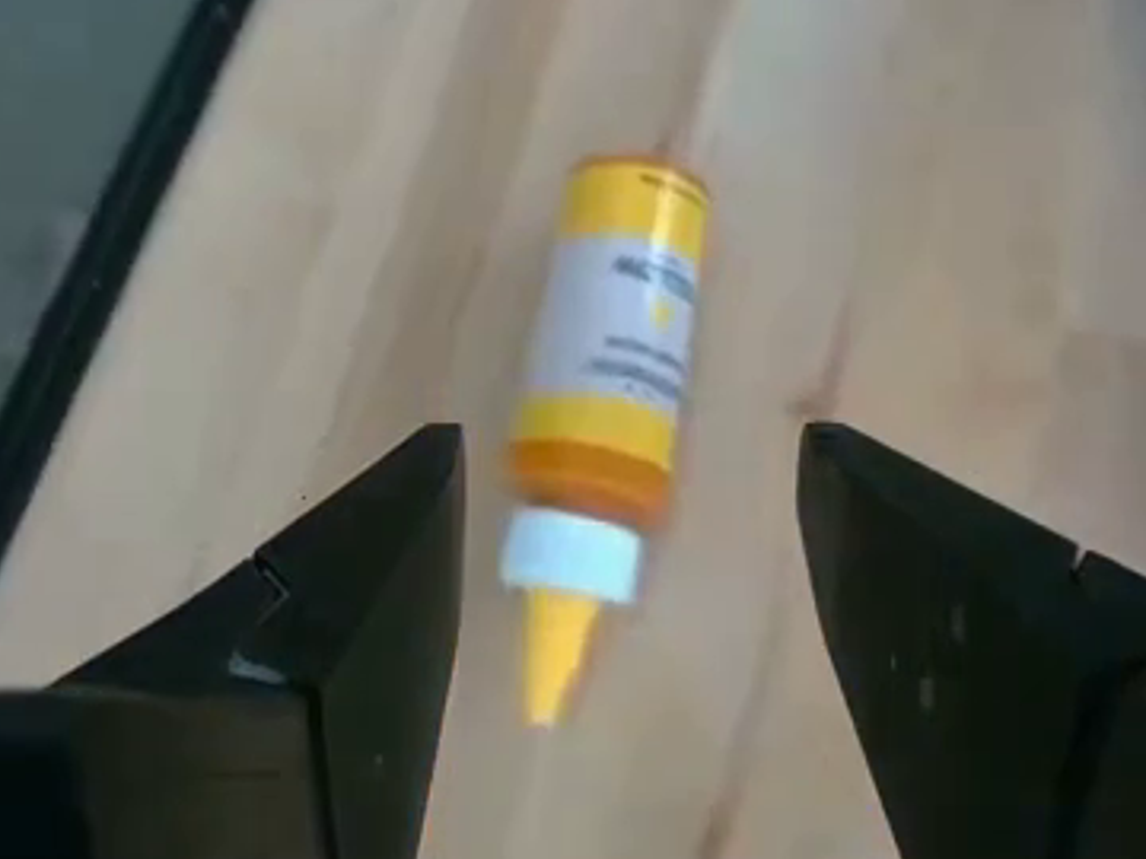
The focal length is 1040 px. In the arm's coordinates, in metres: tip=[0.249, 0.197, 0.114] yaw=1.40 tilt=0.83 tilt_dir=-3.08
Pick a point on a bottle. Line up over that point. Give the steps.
Bottle: pixel (606, 377)
Spot straight below the gripper: (748, 637)
Offset right in the picture ≈ -0.022 m
Offset up in the picture ≈ 0.046 m
Picture right, in the arm's axes = (cos(yaw), sin(yaw)) = (cos(1.40), sin(1.40)) = (0.170, 0.985)
Picture up, in the arm's axes = (-sin(yaw), cos(yaw)) = (-0.985, 0.170)
Move = offset right × picture right + offset up × picture up = -0.022 × (0.170, 0.985) + 0.046 × (-0.985, 0.170) = (-0.049, -0.014) m
Target = tip + move = (0.249, 0.197) + (-0.049, -0.014) = (0.200, 0.183) m
Length of the move = √((-0.049)² + (-0.014)²) = 0.051 m
Already lined up (within 0.02 m)? 0.051 ≥ 0.02, so no
